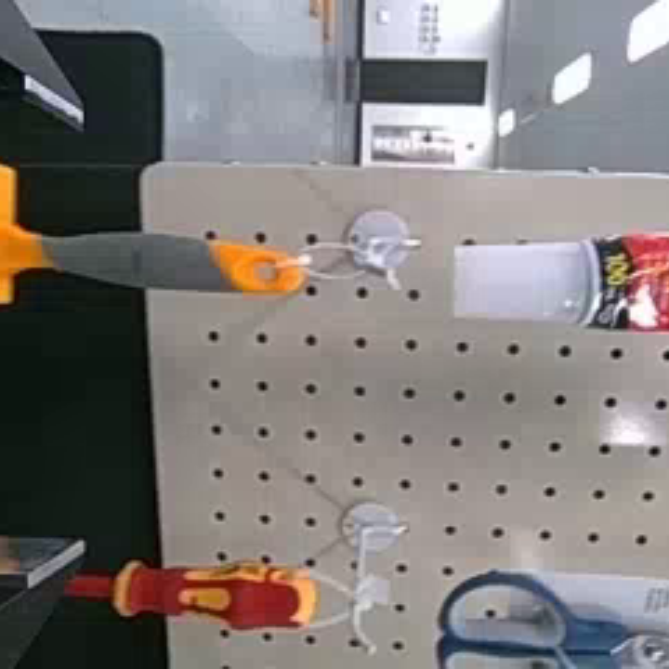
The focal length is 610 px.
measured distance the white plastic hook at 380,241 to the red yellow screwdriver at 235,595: 19.6 centimetres.
